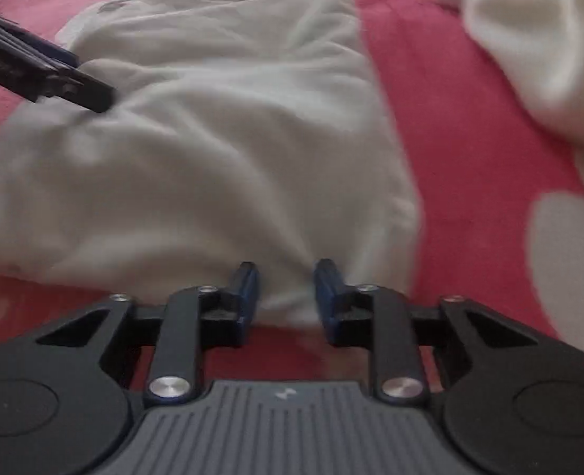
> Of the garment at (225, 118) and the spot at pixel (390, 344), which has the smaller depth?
The spot at pixel (390, 344)
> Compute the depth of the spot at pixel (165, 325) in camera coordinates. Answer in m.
0.081 m
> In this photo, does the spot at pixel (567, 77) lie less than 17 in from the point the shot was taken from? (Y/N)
Y
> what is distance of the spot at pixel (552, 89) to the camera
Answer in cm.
21.5 cm
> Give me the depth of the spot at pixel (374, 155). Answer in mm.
185 mm
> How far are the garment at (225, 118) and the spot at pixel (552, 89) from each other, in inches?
8.6 in
